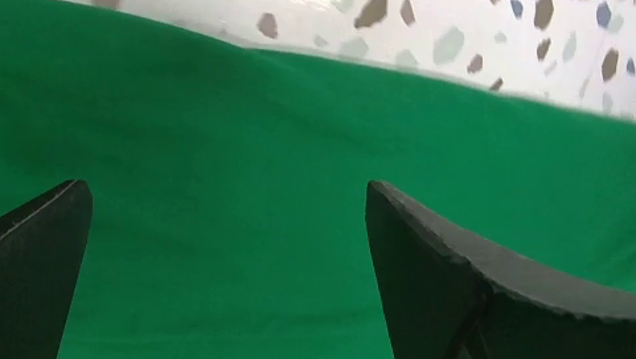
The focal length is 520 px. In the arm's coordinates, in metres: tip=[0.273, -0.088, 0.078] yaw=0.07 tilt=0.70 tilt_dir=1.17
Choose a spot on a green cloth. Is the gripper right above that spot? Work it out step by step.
Green cloth: pixel (226, 304)
Spot straight below the gripper: (172, 129)
Gap right in the picture ≈ 0.021 m
Gap up in the picture ≈ -0.085 m
Picture right, in the arm's axes = (cos(yaw), sin(yaw)) = (cos(0.07), sin(0.07)) = (0.998, 0.070)
Picture up, in the arm's axes = (-sin(yaw), cos(yaw)) = (-0.070, 0.998)
Move = gap right * picture right + gap up * picture up = 0.021 * (0.998, 0.070) + (-0.085) * (-0.070, 0.998) = (0.027, -0.083) m
New position = tip + move = (0.273, -0.088) + (0.027, -0.083) = (0.300, -0.171) m
Distance to move = sqrt(0.027^2 + (-0.083)^2) = 0.087 m
Lined up (within 0.02 m)? 0.087 >= 0.02, so no
